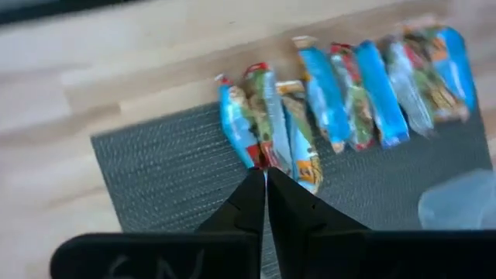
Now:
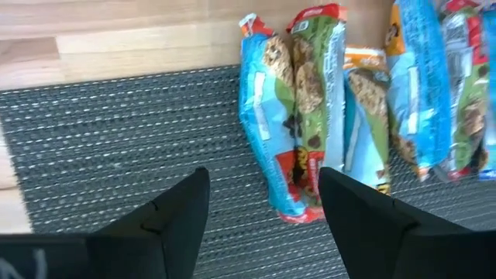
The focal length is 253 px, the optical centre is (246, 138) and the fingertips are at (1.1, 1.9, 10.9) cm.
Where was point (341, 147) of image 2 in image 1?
[286, 137]
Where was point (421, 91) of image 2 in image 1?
[324, 100]
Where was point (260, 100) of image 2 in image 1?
[233, 119]
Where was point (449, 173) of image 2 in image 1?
[357, 146]
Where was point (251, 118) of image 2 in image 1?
[230, 129]
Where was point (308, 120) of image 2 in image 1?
[260, 126]
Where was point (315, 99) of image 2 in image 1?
[262, 114]
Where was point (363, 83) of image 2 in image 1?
[288, 100]
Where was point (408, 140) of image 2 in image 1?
[324, 129]
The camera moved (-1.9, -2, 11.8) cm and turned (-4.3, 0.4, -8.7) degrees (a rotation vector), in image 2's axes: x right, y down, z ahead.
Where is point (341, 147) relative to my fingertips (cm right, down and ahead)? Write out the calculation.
Match in image 1: (286, 137)
Lens distortion: small
Corrected for the turn = (286, 137) rotated by (4.3, -0.4, 8.7) degrees = (285, 124)
Disparity in x = 285 - 341 = -56 px
Pixels from centre = 285 - 246 = 39 px
Depth = (focal length × move right - pixels from centre × move ahead) / disparity = (253 × (-1.9) - 39 × 11.8) / (-56) = (-480.7 - 460.2) / (-56) = -940.9 / (-56) = 16.8 cm
Right of the camera = (x - centre x) × depth / focal length = (341 - 246) × 16.8 / 253 = 6.3 cm
Down from the camera = (y - centre y) × depth / focal length = (147 - 138) × 16.8 / 253 = 0.6 cm
From the fingertips = (right, down, depth) - fingertips = (6.3, 0.6, 16.8) - (1.1, 1.9, 10.9) = (5.2, -1.3, 5.9) cm
Between the fingers? no
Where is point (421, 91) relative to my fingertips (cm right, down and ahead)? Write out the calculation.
Match in image 1: (324, 100)
Lens distortion: small
Corrected for the turn = (324, 100) rotated by (4.3, -0.4, 8.7) degrees = (329, 93)
Disparity in x = 329 - 421 = -92 px
Pixels from centre = 329 - 246 = 83 px
Depth = (focal length × move right - pixels from centre × move ahead) / disparity = (253 × (-1.9) - 83 × 11.8) / (-92) = (-480.7 - 979.4) / (-92) = -1460.1 / (-92) = 15.9 cm
Right of the camera = (x - centre x) × depth / focal length = (421 - 246) × 15.9 / 253 = 11.0 cm
Down from the camera = (y - centre y) × depth / focal length = (91 - 138) × 15.9 / 253 = -3.0 cm
From the fingertips = (right, down, depth) - fingertips = (11.0, -3.0, 15.9) - (1.1, 1.9, 10.9) = (9.9, -4.9, 5.0) cm
Between the fingers? no
